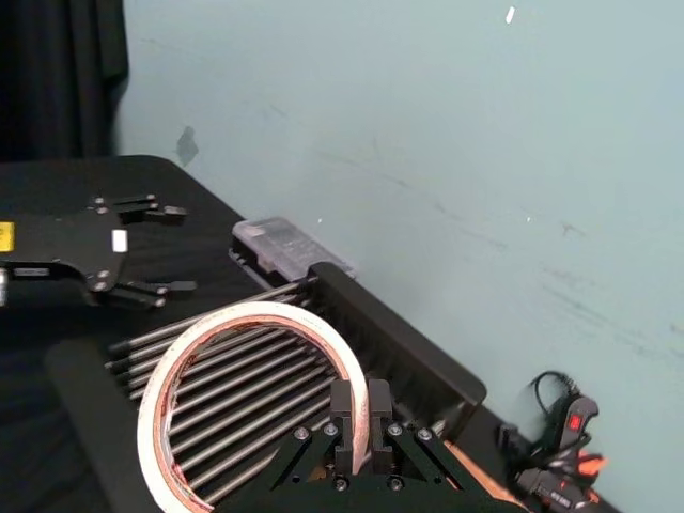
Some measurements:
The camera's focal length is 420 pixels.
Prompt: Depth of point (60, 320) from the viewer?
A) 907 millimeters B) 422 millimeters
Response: B

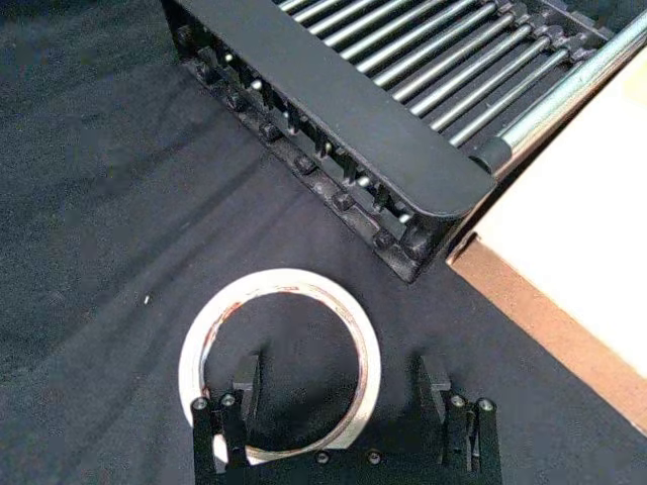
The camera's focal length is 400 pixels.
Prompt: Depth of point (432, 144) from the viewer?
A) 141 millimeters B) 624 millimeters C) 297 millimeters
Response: A

